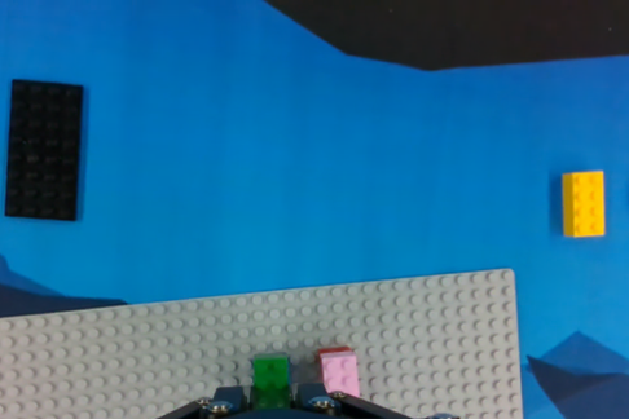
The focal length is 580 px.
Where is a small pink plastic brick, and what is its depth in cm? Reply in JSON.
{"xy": [339, 362], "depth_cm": 27.9}
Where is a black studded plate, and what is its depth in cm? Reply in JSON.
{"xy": [45, 102], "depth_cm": 27.6}
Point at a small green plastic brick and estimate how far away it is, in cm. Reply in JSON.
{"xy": [269, 362], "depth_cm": 27.7}
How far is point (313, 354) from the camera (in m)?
0.29
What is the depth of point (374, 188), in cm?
29.5
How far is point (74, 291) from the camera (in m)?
0.28
